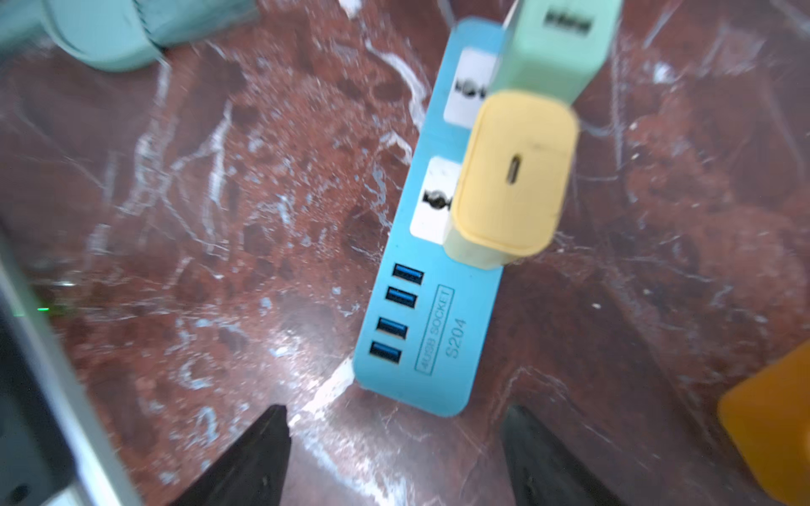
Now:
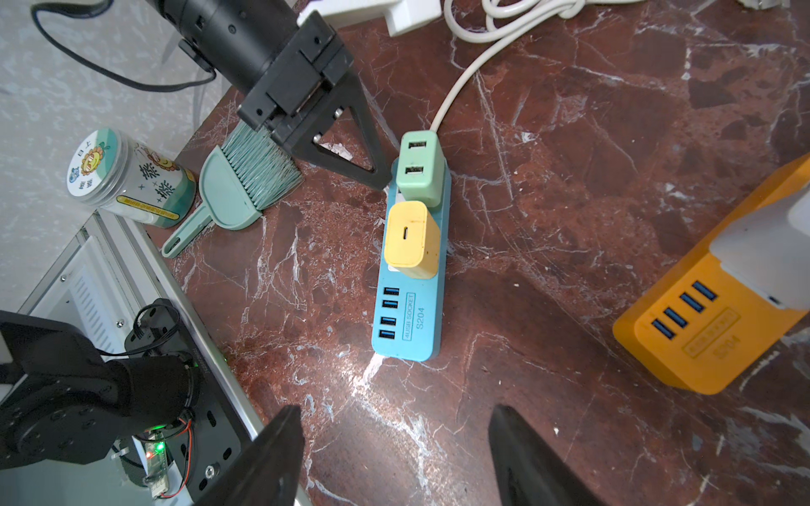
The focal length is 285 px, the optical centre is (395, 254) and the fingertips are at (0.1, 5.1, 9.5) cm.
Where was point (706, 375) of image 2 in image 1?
out of view
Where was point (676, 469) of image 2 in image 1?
out of view
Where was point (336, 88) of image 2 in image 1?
out of view
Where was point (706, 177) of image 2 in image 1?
out of view
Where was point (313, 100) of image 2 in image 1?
out of view
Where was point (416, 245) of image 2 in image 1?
[537, 206]
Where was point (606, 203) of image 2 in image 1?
[751, 216]
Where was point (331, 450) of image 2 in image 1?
out of view
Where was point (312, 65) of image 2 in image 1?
out of view
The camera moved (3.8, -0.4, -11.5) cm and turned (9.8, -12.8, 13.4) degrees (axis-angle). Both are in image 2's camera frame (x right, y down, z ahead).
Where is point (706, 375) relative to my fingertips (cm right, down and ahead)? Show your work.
In image 1: out of view, so can't triangulate
Estimated depth ≈ 15.9 cm
Right of the camera ≈ 17.4 cm
Down from the camera ≈ 6.3 cm
Offset = (right, down, depth) − fingertips = (17.4, 6.3, 15.9) − (0.1, 5.1, 9.5) = (17.3, 1.2, 6.4) cm
If I closed now, would that point be between the fingertips? no
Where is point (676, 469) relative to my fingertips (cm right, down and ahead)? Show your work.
In image 1: out of view, so can't triangulate
Estimated depth ≈ 17.7 cm
Right of the camera ≈ 17.5 cm
Down from the camera ≈ 12.4 cm
Offset = (right, down, depth) − fingertips = (17.5, 12.4, 17.7) − (0.1, 5.1, 9.5) = (17.4, 7.3, 8.2) cm
If I closed now, would that point be between the fingertips? no
